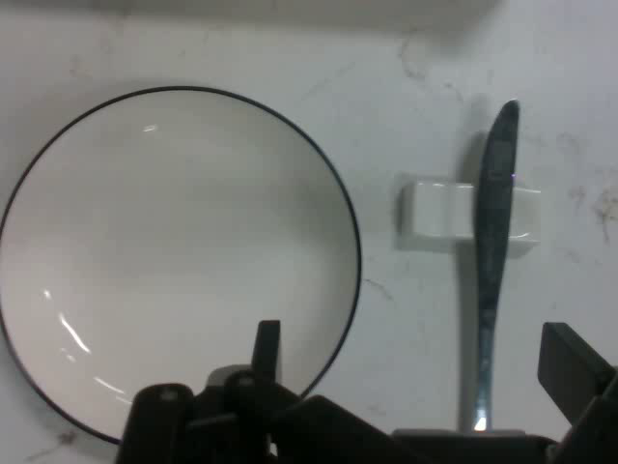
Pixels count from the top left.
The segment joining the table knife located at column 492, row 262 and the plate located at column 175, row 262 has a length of 166 millimeters.
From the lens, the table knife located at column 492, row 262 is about 304 millimeters away.
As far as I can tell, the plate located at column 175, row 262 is 308 millimeters from the camera.
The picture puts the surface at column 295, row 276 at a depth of 311 millimeters.
